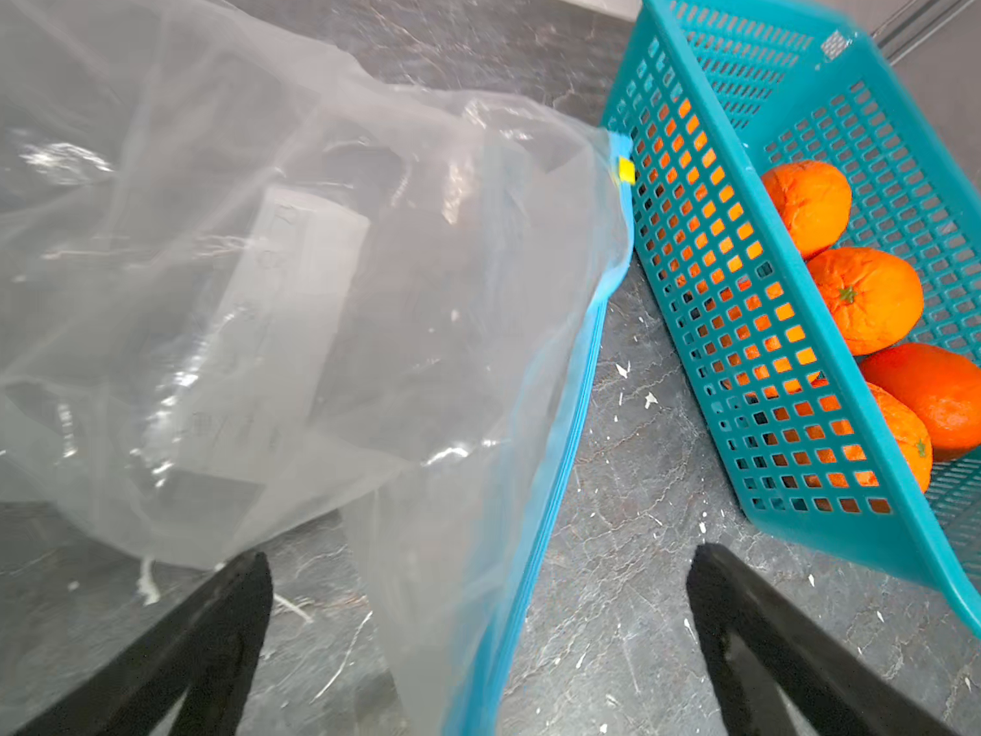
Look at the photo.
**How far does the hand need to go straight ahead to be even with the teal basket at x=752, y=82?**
Projected onto the approach axis, the distance from the fingertips to the teal basket at x=752, y=82 comes to 13.4 in.

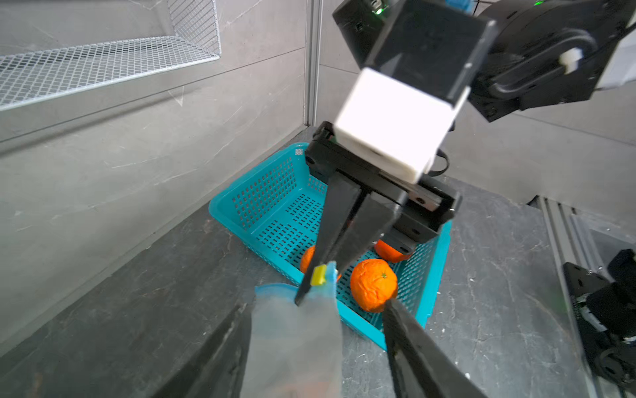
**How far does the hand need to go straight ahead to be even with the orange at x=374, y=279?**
Projected onto the approach axis, the distance from the fingertips to the orange at x=374, y=279 comes to 6.9 in.

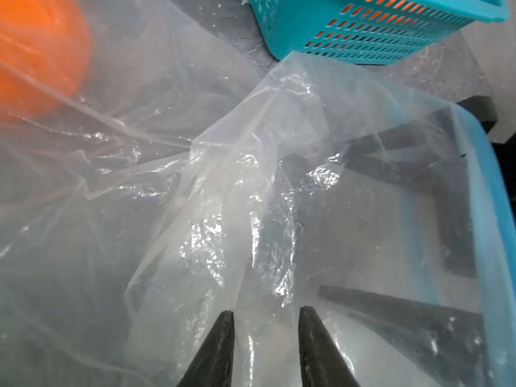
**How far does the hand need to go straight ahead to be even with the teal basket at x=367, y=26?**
Projected onto the approach axis, the distance from the fingertips to the teal basket at x=367, y=26 comes to 6.6 in.

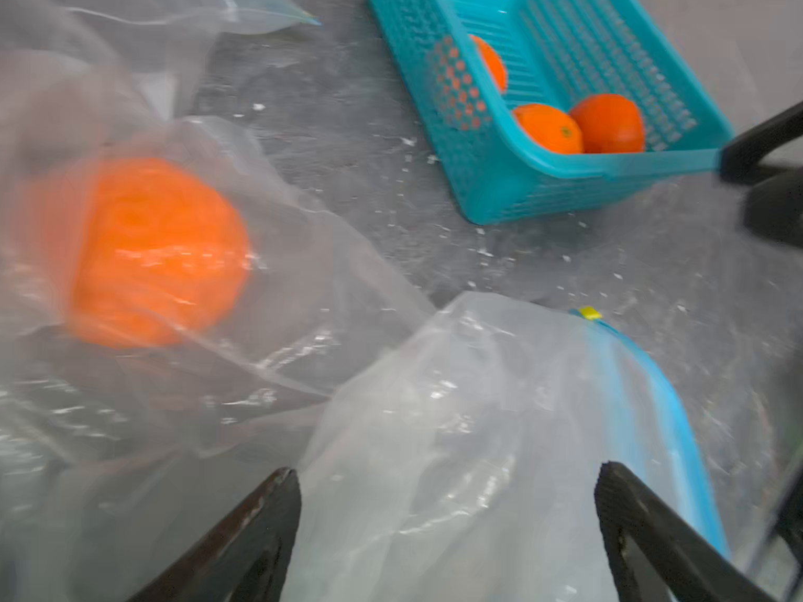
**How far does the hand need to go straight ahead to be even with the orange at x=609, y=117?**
Projected onto the approach axis, the distance from the fingertips to the orange at x=609, y=117 comes to 10.7 in.

